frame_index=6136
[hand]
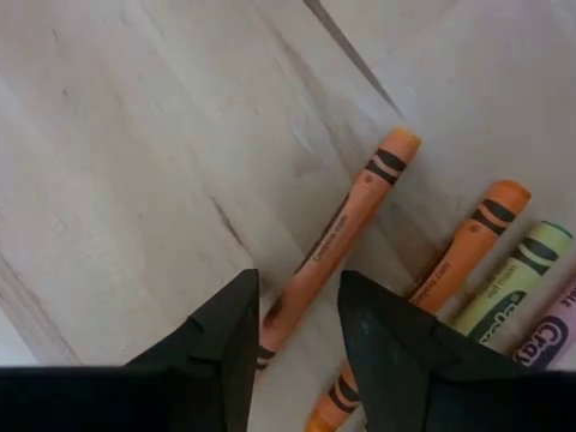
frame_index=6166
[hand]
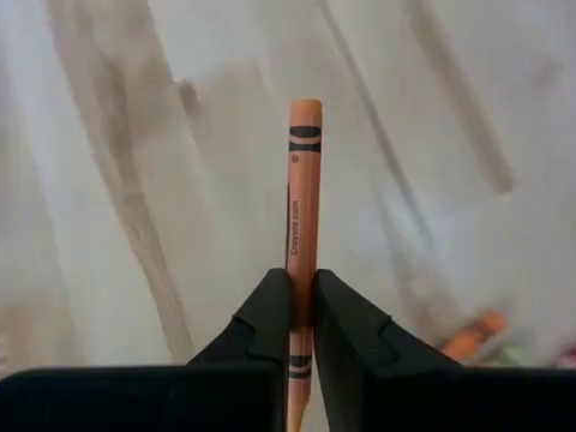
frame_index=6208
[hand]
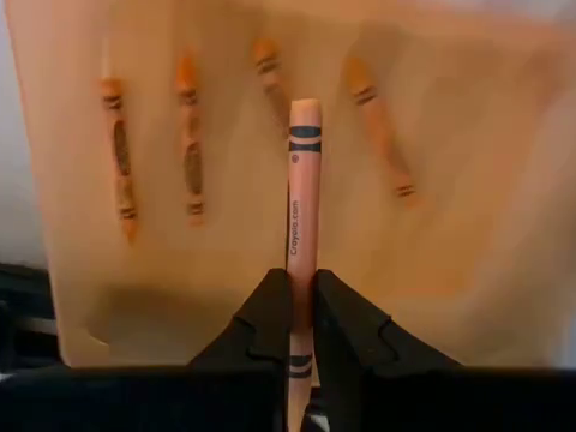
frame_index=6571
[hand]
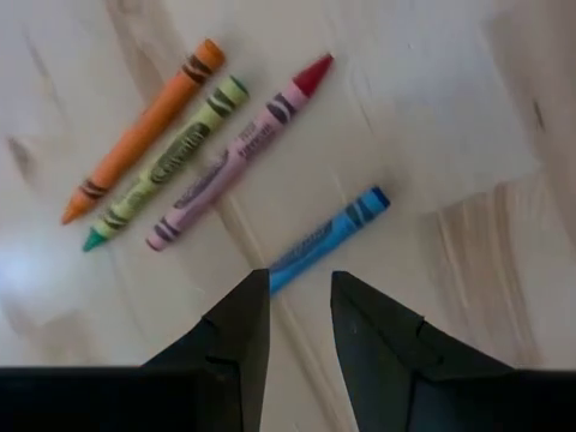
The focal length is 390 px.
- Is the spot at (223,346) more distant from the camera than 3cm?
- yes
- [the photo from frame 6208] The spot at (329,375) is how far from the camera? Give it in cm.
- 8.0cm
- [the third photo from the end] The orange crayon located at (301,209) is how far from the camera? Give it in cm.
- 10.0cm
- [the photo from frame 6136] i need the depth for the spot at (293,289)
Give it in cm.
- 10.3cm
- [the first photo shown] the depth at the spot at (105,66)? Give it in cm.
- 10.8cm
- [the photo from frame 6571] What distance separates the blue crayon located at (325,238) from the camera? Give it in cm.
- 13.4cm
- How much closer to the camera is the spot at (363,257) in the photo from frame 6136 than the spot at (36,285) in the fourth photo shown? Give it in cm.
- 5.5cm
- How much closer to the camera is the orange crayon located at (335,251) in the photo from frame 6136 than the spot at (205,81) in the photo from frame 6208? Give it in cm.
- 8.8cm
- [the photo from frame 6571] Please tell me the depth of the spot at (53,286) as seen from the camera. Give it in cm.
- 16.1cm
